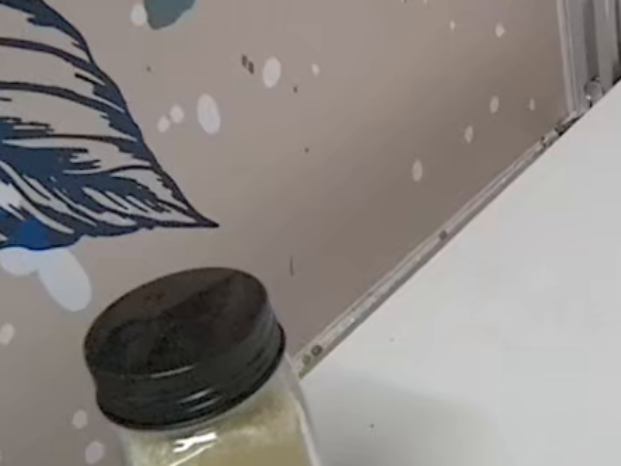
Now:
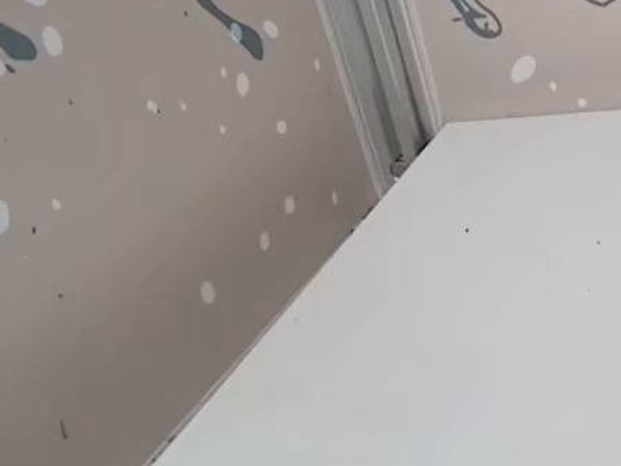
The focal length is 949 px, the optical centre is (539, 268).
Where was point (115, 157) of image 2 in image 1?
[365, 35]
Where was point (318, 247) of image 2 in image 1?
[511, 148]
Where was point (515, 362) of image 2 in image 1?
out of view
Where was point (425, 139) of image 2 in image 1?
out of view
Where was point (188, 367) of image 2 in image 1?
[391, 234]
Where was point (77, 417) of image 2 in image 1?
[302, 259]
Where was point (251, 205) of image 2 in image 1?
[463, 99]
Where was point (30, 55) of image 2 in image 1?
out of view
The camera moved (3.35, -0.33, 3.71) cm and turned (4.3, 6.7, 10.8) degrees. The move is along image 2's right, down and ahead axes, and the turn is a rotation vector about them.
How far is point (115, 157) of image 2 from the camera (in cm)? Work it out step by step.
Same point in image 1: (365, 35)
Lens distortion: small, but non-square pixels can throw off triangulation
Depth ~ 42.2 cm
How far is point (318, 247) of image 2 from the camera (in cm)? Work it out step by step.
Same point in image 1: (511, 148)
Lens distortion: small, but non-square pixels can throw off triangulation
Depth ~ 55.9 cm
